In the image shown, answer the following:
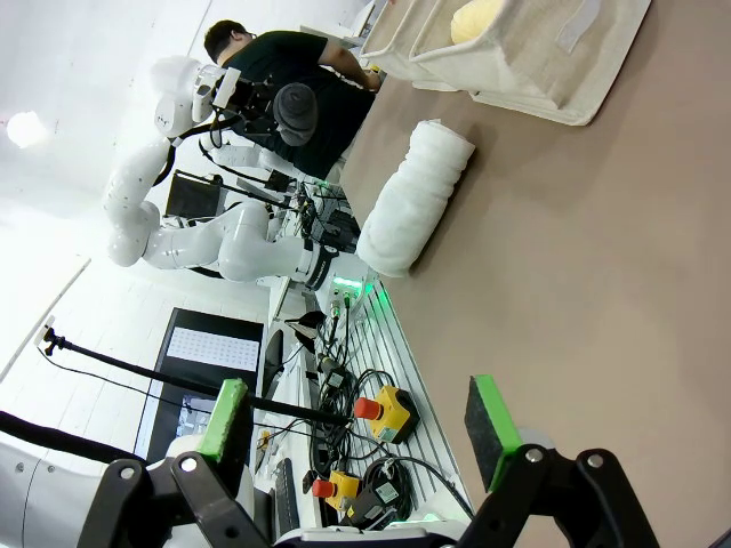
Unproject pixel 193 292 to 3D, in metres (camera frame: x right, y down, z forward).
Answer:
(-1.817, 0.109, 4.082)

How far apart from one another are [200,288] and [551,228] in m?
4.305

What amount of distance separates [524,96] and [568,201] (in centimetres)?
11.6

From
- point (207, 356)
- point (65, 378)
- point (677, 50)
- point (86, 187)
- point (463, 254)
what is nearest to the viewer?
point (677, 50)

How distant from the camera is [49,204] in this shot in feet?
12.678

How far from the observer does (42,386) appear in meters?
2.375

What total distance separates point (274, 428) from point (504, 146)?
1232mm

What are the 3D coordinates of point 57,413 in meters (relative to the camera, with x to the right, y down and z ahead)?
(-2.261, 0.963, 2.305)

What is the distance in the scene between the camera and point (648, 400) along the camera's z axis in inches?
8.36

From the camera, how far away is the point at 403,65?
2.038 feet

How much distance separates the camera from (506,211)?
1.361ft

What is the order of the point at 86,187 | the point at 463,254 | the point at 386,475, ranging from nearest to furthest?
the point at 463,254 < the point at 386,475 < the point at 86,187

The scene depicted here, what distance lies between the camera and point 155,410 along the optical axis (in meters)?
1.092

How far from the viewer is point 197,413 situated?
3.790 feet

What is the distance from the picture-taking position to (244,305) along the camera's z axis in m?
4.276

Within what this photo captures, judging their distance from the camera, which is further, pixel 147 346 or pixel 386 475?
pixel 147 346

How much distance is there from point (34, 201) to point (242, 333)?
4435mm

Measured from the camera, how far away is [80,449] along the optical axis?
343mm

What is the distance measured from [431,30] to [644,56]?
0.322 metres

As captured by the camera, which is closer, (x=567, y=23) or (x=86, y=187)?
(x=567, y=23)

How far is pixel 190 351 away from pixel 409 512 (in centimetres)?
98.1

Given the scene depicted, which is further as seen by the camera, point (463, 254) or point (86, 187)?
point (86, 187)

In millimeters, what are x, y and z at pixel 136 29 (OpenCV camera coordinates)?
(-2476, -2732, 3343)
